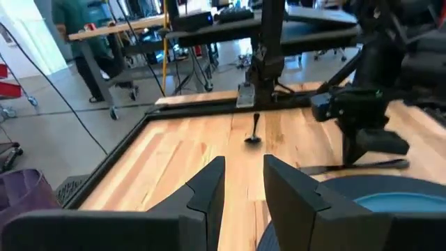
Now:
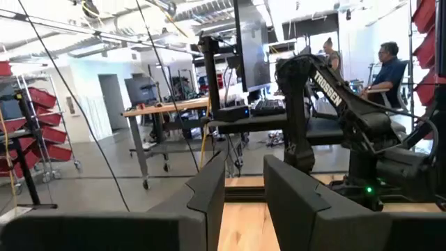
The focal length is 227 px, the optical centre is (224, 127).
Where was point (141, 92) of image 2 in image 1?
[89, 10]
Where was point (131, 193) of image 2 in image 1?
[99, 125]
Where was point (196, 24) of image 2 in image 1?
out of view
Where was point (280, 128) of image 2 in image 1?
[249, 37]
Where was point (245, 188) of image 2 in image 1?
[211, 102]
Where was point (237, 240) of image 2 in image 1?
[203, 149]
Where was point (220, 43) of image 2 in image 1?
out of view
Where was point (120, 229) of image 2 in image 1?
on the gripper
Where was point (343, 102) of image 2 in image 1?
moved
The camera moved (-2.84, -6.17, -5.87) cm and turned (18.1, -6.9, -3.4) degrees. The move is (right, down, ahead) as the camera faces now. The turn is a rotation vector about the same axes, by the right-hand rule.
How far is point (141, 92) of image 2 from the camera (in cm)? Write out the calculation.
Same point in image 1: (89, 10)
Lens distortion: small
With the camera's turn undone = (89, 10) rotated by (-18.1, 6.9, 3.4) degrees = (139, 89)
Shift in y = 89 - 92 = -3 px, too small to triangulate
Estimated depth ≈ 368.6 cm
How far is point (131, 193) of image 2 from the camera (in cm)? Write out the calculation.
Same point in image 1: (99, 125)
Lens distortion: small
With the camera's turn undone = (99, 125) rotated by (-18.1, 6.9, 3.4) degrees = (127, 190)
Shift in x = 127 - 131 = -4 px, too small to triangulate
Estimated depth ≈ 276.4 cm
